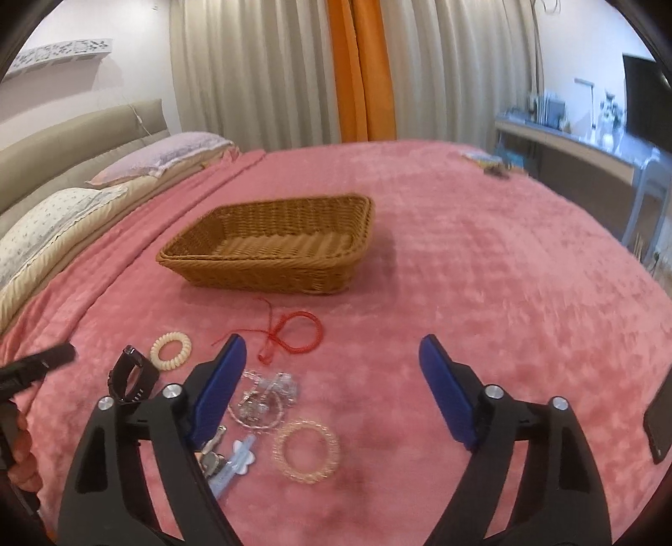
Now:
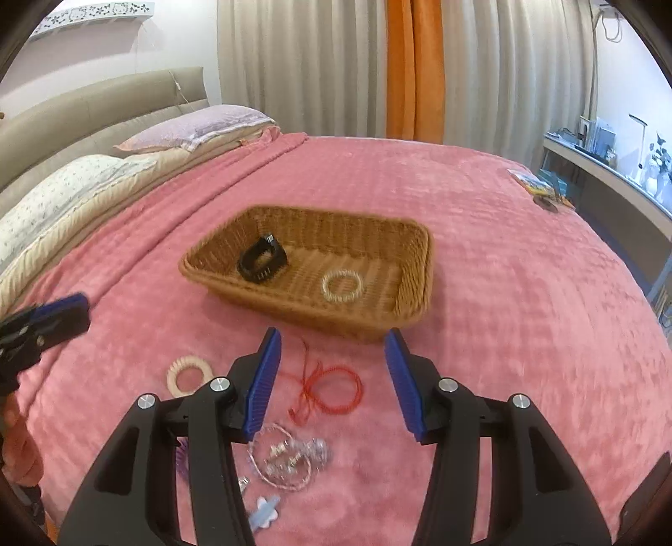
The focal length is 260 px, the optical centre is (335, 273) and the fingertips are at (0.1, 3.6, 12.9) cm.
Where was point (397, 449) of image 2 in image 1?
[364, 376]
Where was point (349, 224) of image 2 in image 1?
[301, 207]
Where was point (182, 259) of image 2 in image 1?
[159, 252]
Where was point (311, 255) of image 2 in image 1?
[271, 239]
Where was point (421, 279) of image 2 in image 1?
[362, 229]
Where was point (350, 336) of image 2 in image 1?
[309, 290]
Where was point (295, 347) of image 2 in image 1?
[260, 308]
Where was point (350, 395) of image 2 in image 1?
[313, 335]
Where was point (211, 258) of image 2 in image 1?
[184, 252]
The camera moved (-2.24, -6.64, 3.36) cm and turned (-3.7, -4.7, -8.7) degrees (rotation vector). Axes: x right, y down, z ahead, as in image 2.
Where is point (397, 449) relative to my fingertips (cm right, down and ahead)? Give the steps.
Same point in image 1: (364, 376)
Lens distortion: too large to triangulate
Depth ≈ 16.9 cm
Right of the camera ≈ 5.0 cm
Down from the camera ≈ 14.2 cm
From the fingertips = (right, down, depth) - fingertips = (5.0, 14.2, 16.9) - (0.1, 3.6, 12.9) = (4.9, 10.6, 4.0) cm
Is that point where the fingertips would close? no
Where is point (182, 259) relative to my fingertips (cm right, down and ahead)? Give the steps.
Same point in image 1: (159, 252)
Lens distortion: too large to triangulate
Depth ≈ 28.5 cm
Right of the camera ≈ -19.2 cm
Down from the camera ≈ -1.7 cm
From the fingertips = (right, down, depth) - fingertips = (-19.2, -1.7, 28.5) - (0.1, 3.6, 12.9) = (-19.3, -5.3, 15.6) cm
Is that point where the fingertips would close? no
